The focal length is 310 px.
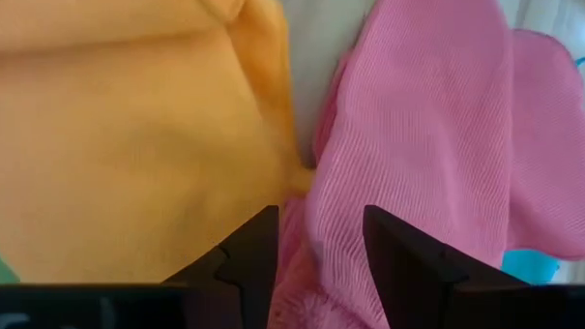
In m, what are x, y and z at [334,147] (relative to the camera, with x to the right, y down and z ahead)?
(0.020, -0.008, 0.148)

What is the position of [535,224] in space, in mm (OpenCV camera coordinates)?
(166, 41, 210)

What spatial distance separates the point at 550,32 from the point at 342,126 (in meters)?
0.357

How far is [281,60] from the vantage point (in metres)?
0.167

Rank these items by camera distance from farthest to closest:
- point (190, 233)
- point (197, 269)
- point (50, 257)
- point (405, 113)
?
point (405, 113) → point (190, 233) → point (50, 257) → point (197, 269)

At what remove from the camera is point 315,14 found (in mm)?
203

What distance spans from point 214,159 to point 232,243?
0.083 m

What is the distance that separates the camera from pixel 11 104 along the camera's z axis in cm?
12.5

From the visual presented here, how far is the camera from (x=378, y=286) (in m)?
0.098

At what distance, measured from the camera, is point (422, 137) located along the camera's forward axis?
17.2 cm

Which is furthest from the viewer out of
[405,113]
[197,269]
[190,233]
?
[405,113]

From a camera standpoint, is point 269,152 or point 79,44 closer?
point 79,44

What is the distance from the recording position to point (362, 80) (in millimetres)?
180

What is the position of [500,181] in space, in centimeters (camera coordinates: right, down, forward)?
(11.9, 1.0, 17.7)

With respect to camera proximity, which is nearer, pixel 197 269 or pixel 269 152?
pixel 197 269

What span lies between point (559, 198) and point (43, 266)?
11.33 inches

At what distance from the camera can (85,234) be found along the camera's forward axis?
0.130 m

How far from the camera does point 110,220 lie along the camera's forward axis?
135 millimetres

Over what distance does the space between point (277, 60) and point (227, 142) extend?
52mm

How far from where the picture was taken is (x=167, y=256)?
14.6 centimetres

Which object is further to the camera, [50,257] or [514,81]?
[514,81]

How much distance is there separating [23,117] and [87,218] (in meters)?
0.047

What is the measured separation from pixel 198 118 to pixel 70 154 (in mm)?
54
